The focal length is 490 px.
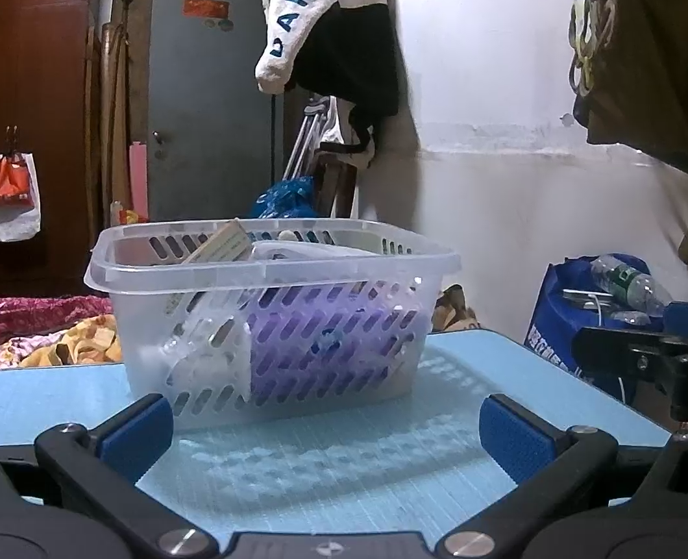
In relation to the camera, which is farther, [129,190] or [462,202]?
[129,190]

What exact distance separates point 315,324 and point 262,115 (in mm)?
2656

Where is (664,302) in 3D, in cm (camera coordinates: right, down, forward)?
(54.6, 3.6, 69.5)

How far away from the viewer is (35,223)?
78.08 inches

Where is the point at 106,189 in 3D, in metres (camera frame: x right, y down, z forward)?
(-1.289, -0.499, 2.401)

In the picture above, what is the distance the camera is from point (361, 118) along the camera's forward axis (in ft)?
4.909

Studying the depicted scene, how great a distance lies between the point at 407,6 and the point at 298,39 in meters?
0.426

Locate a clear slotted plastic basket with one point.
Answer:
(144, 276)

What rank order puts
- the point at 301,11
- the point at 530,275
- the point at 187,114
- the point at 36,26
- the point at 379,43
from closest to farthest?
the point at 530,275
the point at 301,11
the point at 379,43
the point at 36,26
the point at 187,114

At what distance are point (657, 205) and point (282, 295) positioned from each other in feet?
2.390

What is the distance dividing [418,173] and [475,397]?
1106mm

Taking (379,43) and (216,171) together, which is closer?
(379,43)

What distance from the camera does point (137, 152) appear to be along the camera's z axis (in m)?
2.527

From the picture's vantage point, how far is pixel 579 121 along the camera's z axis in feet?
2.116

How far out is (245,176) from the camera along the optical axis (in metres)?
2.797

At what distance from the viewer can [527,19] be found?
951 mm

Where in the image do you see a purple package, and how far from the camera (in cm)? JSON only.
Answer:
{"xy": [326, 341], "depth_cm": 36.0}

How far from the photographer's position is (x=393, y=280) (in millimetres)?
359

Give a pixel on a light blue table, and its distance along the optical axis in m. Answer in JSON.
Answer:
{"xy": [326, 477], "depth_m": 0.300}

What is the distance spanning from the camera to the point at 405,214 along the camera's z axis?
151.7 cm
